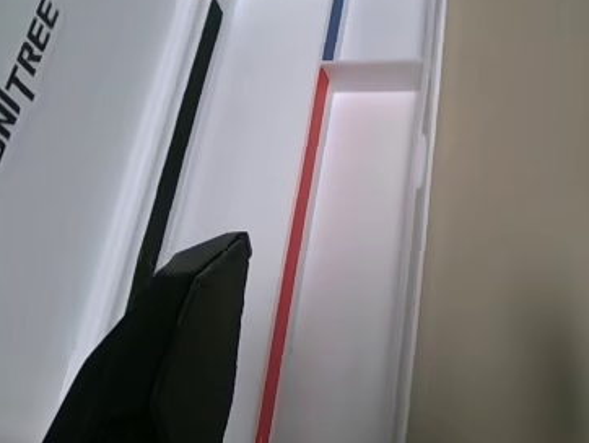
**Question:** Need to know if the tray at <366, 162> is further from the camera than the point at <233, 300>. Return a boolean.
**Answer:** True

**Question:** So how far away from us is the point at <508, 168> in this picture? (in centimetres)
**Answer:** 19.9 centimetres.

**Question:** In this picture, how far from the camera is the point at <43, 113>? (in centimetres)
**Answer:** 19.7 centimetres.

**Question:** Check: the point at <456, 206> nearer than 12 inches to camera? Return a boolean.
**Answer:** True

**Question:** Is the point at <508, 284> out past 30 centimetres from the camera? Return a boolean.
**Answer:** False

